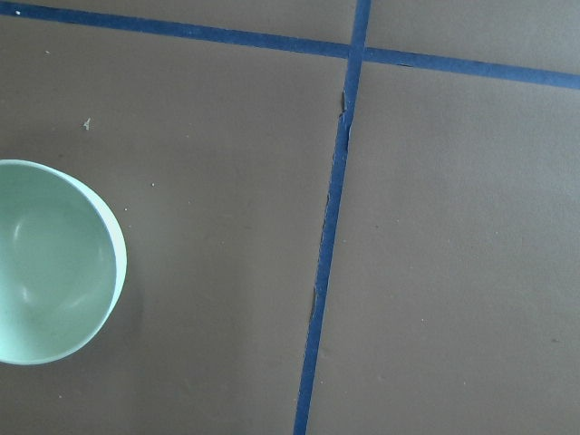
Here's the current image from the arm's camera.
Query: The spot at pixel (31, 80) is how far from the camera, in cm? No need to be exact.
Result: 31 cm.
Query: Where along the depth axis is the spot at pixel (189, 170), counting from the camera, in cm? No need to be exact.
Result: 31 cm.
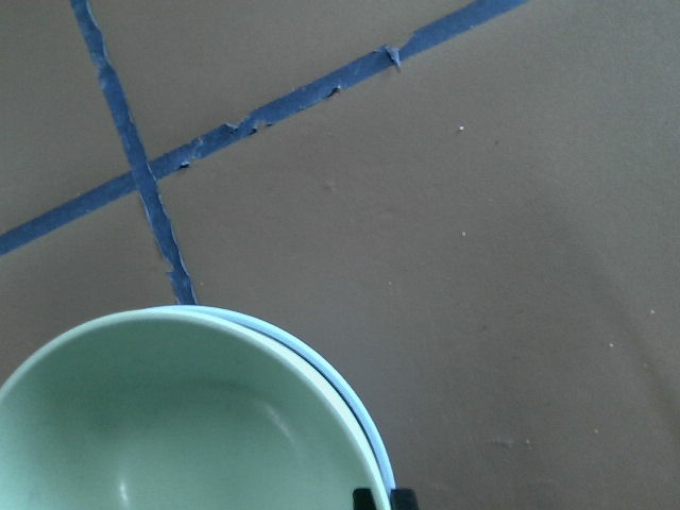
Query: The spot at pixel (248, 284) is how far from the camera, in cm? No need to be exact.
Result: 22 cm.
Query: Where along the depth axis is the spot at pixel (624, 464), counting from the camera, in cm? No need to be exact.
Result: 19 cm.
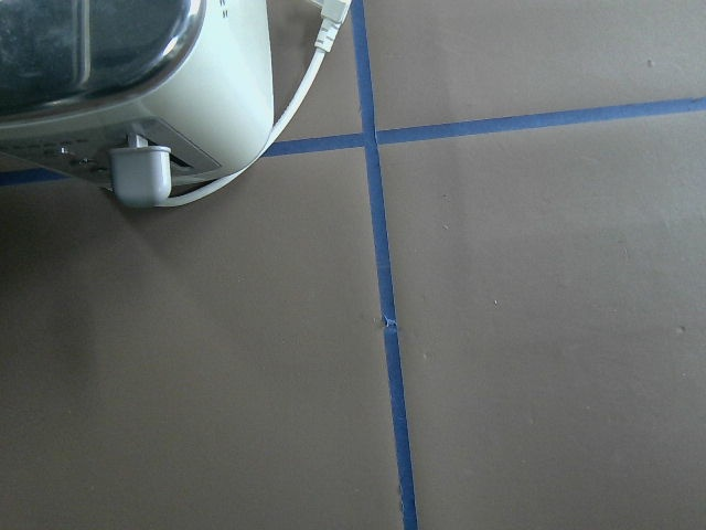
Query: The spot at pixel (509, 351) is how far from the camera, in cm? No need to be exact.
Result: 36 cm.
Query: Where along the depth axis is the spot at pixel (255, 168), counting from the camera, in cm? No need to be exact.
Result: 37 cm.
